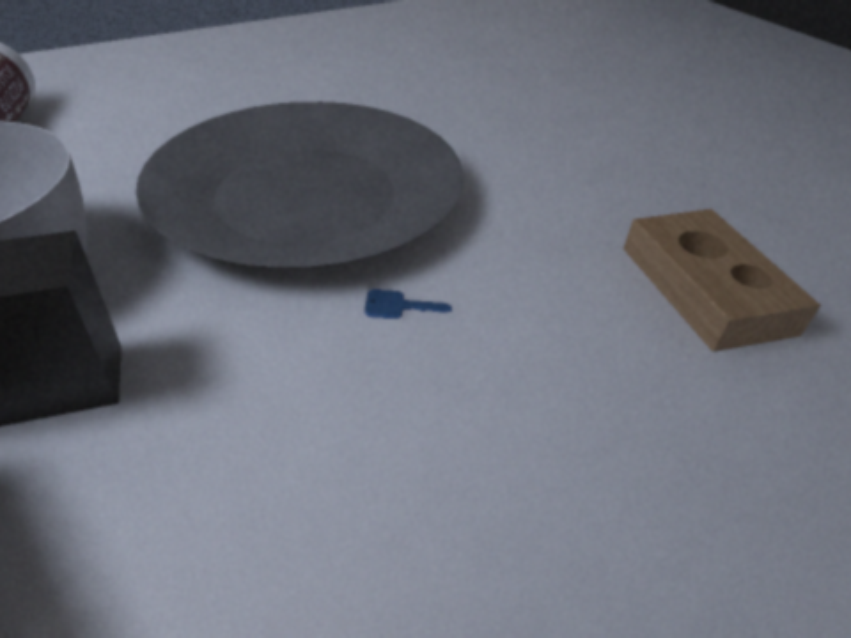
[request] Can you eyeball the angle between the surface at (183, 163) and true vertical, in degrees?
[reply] Around 66°
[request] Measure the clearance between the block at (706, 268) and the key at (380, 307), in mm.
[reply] Around 122 mm
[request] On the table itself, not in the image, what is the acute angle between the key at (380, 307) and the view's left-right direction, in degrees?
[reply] Around 3°
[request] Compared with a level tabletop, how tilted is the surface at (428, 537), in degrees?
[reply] Around 0°
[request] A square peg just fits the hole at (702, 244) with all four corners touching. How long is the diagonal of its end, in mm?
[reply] Around 27 mm
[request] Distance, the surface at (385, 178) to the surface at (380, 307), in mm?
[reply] Around 137 mm
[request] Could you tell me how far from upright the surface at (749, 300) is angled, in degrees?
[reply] Around 90°
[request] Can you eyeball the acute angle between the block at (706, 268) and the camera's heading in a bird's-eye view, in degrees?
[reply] Around 19°
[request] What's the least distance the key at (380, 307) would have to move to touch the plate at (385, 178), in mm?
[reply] Around 20 mm
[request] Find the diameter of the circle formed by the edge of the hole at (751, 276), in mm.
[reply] Around 21 mm
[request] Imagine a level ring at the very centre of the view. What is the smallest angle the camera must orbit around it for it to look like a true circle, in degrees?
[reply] Around 47°
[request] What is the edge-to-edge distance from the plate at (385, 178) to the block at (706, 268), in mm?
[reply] Around 105 mm
